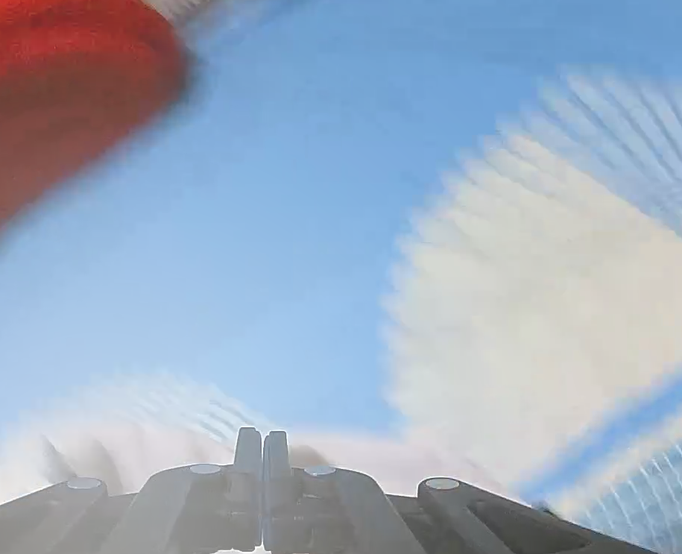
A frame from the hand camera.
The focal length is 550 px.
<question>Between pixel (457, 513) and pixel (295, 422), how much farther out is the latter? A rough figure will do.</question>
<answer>Approximately 112 millimeters</answer>
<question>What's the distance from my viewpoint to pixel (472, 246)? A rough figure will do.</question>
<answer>Approximately 211 millimeters</answer>
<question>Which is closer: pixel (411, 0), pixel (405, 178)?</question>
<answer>Pixel (405, 178)</answer>
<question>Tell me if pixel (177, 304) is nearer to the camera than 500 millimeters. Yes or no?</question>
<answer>Yes</answer>
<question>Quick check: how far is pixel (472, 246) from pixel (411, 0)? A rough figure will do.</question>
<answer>Approximately 299 millimeters</answer>
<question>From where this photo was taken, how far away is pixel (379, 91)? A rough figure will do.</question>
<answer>Approximately 331 millimeters</answer>
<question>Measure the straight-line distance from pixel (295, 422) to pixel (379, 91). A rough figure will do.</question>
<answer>Approximately 220 millimeters</answer>
